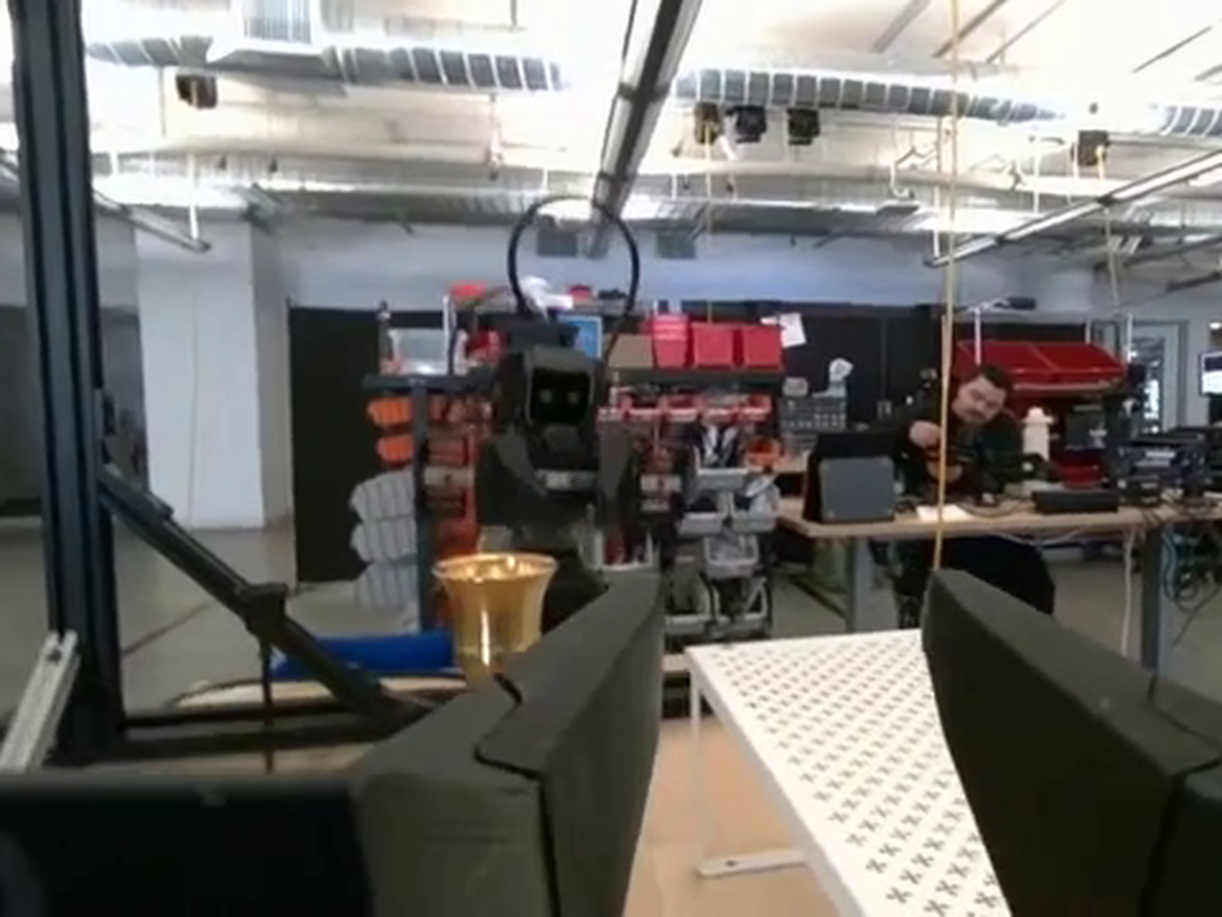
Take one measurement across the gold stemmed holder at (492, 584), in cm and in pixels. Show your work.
Physical size ≈ 2.4 cm
Edge pixels: (451, 624), (540, 603)
Size in pixels = √((540 - 451)² + (624 - 603)²) = 91 px
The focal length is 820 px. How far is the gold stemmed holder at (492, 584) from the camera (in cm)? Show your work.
Depth = focal length × physical size / size in pixels = 820 × 2.4 / 91 = 21.6 cm
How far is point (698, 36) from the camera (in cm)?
358.6
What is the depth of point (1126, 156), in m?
4.737
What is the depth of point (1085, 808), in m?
0.069
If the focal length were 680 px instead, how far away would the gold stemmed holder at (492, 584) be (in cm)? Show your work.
Depth = focal length × physical size / size in pixels = 680 × 2.4 / 91 = 17.9 cm
